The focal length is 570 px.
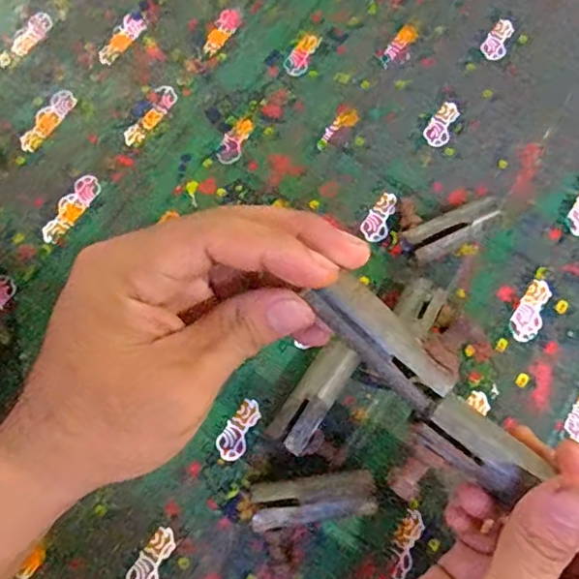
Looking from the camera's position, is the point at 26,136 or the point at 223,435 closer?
the point at 223,435

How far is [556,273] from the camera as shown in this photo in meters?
0.338

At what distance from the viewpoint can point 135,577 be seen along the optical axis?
287 millimetres

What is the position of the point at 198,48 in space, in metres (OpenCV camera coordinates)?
(-0.060, -0.161, 0.380)

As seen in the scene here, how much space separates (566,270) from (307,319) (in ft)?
0.661

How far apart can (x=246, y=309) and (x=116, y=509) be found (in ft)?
0.495

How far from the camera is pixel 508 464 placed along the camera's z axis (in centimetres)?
20.7

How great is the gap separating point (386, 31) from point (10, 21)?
10.02 inches

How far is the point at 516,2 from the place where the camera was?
39.8cm

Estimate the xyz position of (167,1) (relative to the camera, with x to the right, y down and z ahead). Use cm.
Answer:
(-8.4, -19.8, 39.2)

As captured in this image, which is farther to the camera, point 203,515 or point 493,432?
point 203,515

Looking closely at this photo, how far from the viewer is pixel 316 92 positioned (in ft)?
1.222

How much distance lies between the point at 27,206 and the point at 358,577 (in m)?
0.281

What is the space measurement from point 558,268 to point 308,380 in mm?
167

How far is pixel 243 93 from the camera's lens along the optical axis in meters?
0.371

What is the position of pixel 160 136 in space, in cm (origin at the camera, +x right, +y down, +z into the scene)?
(-8.2, -9.7, 36.2)

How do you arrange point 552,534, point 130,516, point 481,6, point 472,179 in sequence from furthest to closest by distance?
point 481,6 > point 472,179 > point 130,516 > point 552,534

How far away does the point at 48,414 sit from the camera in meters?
0.204

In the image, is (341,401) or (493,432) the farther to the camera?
(341,401)

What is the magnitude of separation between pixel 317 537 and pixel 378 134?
0.242 m

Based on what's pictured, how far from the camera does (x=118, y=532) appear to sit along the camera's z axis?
29.4 centimetres

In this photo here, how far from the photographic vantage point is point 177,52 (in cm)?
37.8

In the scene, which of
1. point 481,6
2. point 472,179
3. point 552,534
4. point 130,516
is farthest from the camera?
point 481,6
